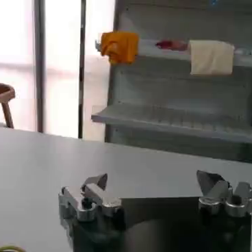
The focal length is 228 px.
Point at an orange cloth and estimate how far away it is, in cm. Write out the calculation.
Position in the image: (119, 46)
Opposite edges: (101, 47), (138, 47)
Size in the image = 138 - 101 = 37 px
True size: about 18.5 cm
Depth = focal length * true size / size in the image = 228 * 18.5 / 37 = 114.0 cm
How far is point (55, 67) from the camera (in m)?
1.810
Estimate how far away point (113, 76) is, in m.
1.504
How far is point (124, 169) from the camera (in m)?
0.501
